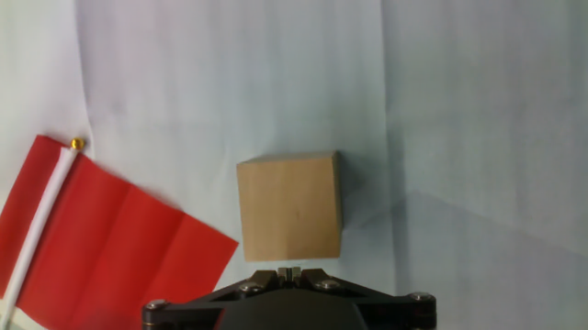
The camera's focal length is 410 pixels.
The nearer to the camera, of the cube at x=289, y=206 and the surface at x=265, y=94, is the cube at x=289, y=206.
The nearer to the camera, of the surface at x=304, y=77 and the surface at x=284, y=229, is the surface at x=284, y=229.
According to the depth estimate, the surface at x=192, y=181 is 0.310 m from the camera.
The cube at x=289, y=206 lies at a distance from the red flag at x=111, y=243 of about 0.159 m.
